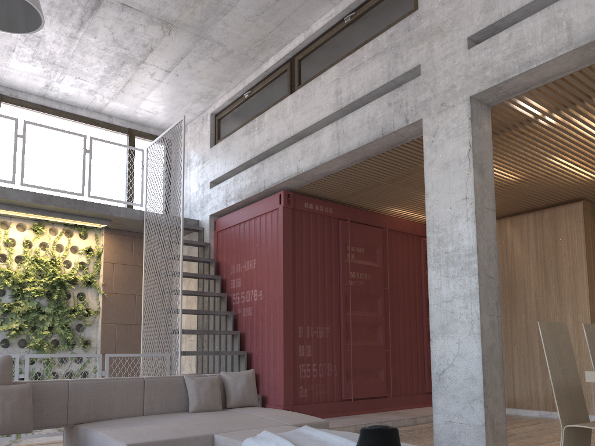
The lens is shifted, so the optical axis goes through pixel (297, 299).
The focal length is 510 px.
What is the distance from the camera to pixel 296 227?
703 cm

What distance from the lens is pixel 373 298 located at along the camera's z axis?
309 inches

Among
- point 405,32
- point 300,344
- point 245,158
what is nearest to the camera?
point 405,32

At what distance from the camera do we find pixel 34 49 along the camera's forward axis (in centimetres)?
692

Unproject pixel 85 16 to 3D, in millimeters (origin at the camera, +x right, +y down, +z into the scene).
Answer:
(-2604, -3475, 6248)

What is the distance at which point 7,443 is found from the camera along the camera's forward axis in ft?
24.5

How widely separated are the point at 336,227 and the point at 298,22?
2.71 meters

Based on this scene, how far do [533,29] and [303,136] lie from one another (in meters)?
3.13

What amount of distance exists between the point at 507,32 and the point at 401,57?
119 cm

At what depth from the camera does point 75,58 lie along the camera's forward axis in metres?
7.14

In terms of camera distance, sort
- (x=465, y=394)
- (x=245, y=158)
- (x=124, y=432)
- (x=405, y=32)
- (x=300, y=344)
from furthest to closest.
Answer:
(x=245, y=158), (x=300, y=344), (x=405, y=32), (x=465, y=394), (x=124, y=432)

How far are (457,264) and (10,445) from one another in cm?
682

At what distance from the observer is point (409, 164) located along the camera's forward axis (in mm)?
6163

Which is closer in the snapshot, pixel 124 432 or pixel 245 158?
pixel 124 432

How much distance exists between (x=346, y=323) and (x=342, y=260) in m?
0.92

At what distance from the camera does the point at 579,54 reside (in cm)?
390

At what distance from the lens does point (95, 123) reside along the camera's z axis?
8.69m

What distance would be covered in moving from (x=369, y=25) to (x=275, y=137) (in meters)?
1.85

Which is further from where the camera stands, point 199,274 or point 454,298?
point 199,274

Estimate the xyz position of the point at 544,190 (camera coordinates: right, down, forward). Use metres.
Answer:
(3.48, -1.54, 7.18)

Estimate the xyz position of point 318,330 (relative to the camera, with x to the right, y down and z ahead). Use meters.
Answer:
(0.30, 0.43, 7.12)

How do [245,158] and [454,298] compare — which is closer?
[454,298]

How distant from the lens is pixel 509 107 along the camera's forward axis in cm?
474
